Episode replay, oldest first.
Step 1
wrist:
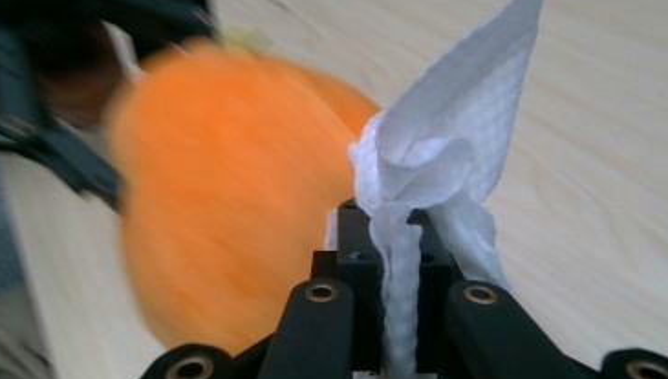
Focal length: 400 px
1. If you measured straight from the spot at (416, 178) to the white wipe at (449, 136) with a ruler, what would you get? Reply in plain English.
The real-world distance between the spot at (416, 178) and the white wipe at (449, 136) is approximately 0.5 in.
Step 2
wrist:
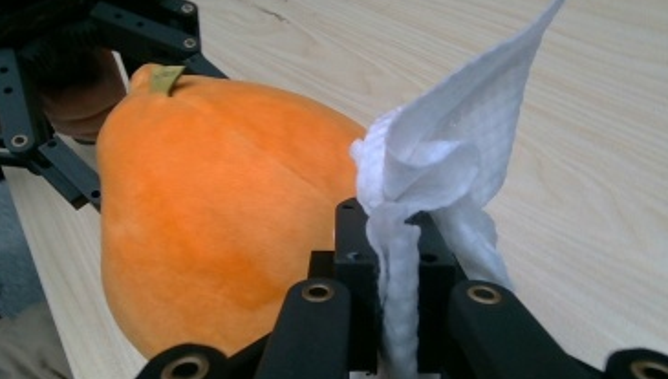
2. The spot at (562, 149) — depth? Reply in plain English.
The spot at (562, 149) lies at roughly 8.7 in from the camera.
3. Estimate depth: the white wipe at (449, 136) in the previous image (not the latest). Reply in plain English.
From where the picture was taken, the white wipe at (449, 136) in the previous image (not the latest) is about 3.7 in away.
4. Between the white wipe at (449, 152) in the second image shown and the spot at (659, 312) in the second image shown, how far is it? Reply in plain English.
The straight-line distance between the spot at (659, 312) in the second image shown and the white wipe at (449, 152) in the second image shown is 5.5 in.
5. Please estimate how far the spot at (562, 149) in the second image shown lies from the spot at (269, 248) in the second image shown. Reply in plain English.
The segment joining the spot at (562, 149) in the second image shown and the spot at (269, 248) in the second image shown has a length of 7.7 in.
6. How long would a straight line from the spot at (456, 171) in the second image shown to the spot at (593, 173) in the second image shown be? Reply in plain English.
Measured in 3D, the distance from the spot at (456, 171) in the second image shown to the spot at (593, 173) in the second image shown is 6.2 in.
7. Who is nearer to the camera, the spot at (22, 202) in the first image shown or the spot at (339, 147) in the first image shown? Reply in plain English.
In the depth comparison of the spot at (22, 202) in the first image shown and the spot at (339, 147) in the first image shown, the closer one is the spot at (339, 147) in the first image shown.
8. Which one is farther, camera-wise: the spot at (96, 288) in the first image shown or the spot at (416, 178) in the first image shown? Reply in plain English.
Looking at the spot at (96, 288) in the first image shown and the spot at (416, 178) in the first image shown, the one further back is the spot at (96, 288) in the first image shown.
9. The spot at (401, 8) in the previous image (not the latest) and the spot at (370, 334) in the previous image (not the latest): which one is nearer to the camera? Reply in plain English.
Comparing how far the spot at (401, 8) in the previous image (not the latest) and the spot at (370, 334) in the previous image (not the latest) are from the camera, the nearer is the spot at (370, 334) in the previous image (not the latest).
